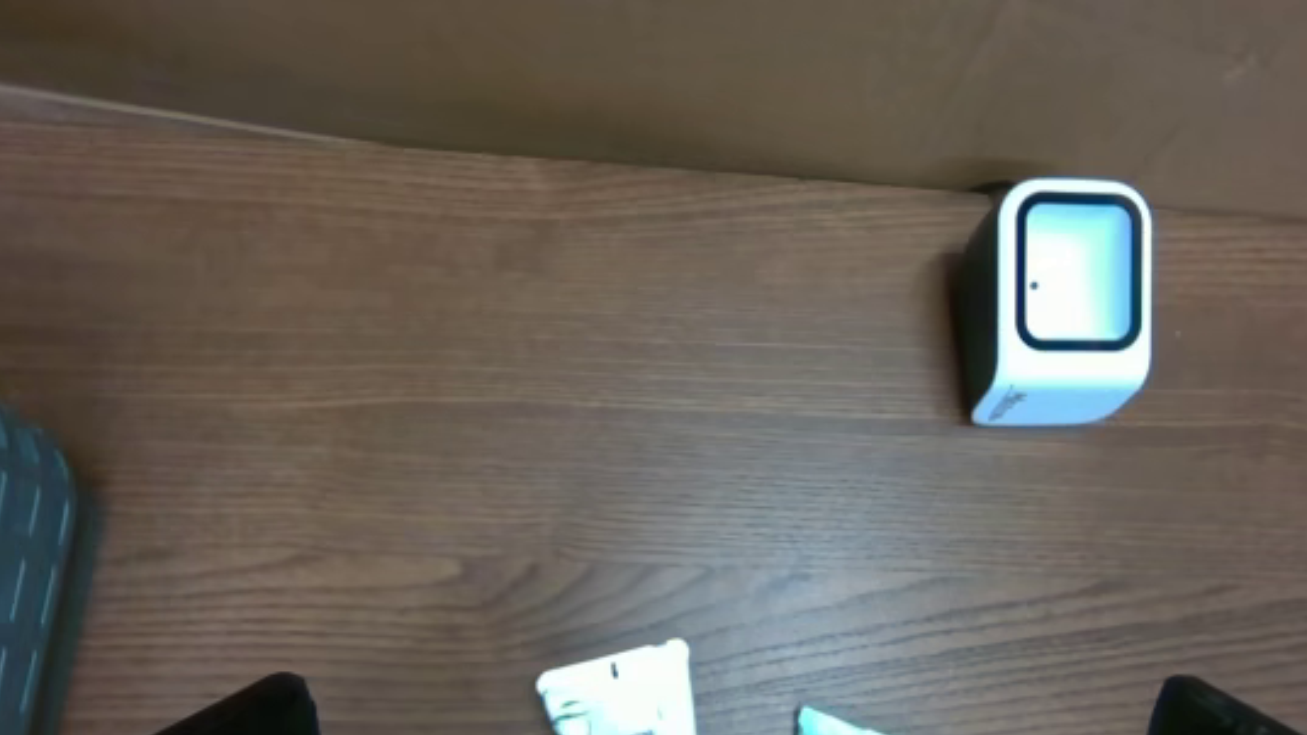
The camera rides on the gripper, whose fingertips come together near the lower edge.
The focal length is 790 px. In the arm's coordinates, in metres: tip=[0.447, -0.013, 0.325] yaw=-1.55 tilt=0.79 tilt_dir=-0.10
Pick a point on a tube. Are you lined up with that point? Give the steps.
Tube: at (614, 697)
Where the gripper would land if it went straight down: (633, 710)
Offset right in the image ≈ -0.010 m
Offset up in the image ≈ 0.006 m
Image right, in the arm's axes = (cos(yaw), sin(yaw)) = (cos(-1.55), sin(-1.55)) = (0.021, -1.000)
Image up, in the arm's axes = (-sin(yaw), cos(yaw)) = (1.000, 0.021)
Move = offset right × image right + offset up × image up = -0.010 × (0.021, -1.000) + 0.006 × (1.000, 0.021) = (0.006, 0.010) m
Target = tip + move = (0.447, -0.013) + (0.006, 0.010) = (0.453, -0.003) m
Length of the move = √(0.006² + 0.010²) = 0.012 m
Lined up (within 0.02 m)? 0.012 < 0.02, so yes
